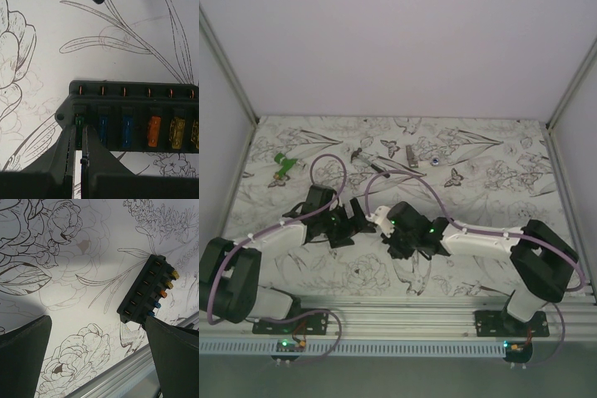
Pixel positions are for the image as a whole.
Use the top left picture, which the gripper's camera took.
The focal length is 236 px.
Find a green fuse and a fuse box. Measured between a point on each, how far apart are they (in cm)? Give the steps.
Green fuse: pixel (80, 122), depth ≈ 14.7 cm
Fuse box: pixel (139, 106), depth ≈ 15.2 cm
Gap in the image plane ≈ 4.0 cm
Depth gap = 15.2 − 14.7 = 0.5 cm
Straight-line distance = √(gap in the image plane² + depth gap²) = √(4.0² + 0.5²) = 4.0 cm
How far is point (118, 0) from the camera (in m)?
0.16
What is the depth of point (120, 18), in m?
0.17
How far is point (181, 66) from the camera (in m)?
0.17
